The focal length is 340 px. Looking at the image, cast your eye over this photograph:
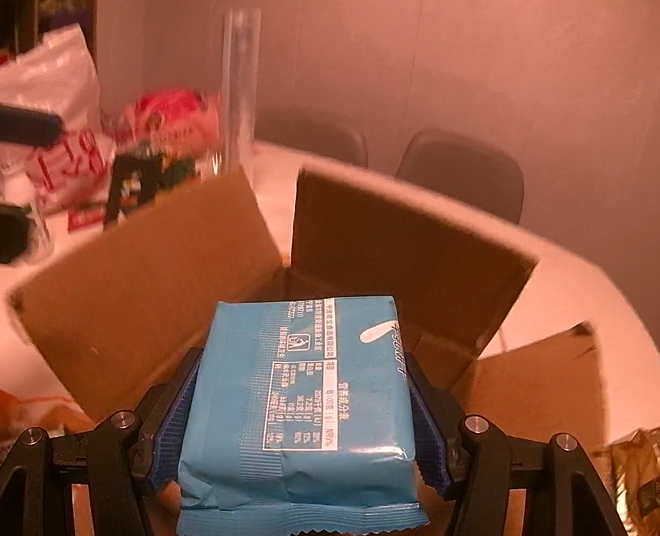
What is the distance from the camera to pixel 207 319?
166 millimetres

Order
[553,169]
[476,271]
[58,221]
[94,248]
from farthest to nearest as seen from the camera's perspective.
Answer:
1. [553,169]
2. [58,221]
3. [476,271]
4. [94,248]

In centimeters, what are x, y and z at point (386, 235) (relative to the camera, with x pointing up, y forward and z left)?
(1.6, 16.8, -2.9)

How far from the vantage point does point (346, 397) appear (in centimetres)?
8.9

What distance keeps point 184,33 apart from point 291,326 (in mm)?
1498

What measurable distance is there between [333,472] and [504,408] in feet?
0.320

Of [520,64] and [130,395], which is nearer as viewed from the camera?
[130,395]

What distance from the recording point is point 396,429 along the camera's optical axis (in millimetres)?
81

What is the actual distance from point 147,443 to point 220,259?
0.120 meters

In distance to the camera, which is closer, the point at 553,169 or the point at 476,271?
the point at 476,271

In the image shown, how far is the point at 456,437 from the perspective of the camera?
74 millimetres

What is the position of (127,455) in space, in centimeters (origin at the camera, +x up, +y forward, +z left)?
(-4.7, 6.2, 4.9)

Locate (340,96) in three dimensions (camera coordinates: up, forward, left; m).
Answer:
(0.565, 1.003, -0.045)

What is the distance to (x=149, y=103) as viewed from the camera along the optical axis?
562 mm

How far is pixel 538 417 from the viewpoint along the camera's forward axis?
0.110 m

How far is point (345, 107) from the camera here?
1.018 meters

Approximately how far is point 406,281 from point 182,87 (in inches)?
57.85

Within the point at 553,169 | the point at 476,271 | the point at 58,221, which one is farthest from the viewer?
the point at 553,169

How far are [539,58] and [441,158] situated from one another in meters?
0.453

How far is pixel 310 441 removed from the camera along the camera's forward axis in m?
0.078

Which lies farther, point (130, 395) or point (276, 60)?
point (276, 60)

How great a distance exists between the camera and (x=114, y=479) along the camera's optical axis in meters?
0.051

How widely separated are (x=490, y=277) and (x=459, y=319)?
0.105ft
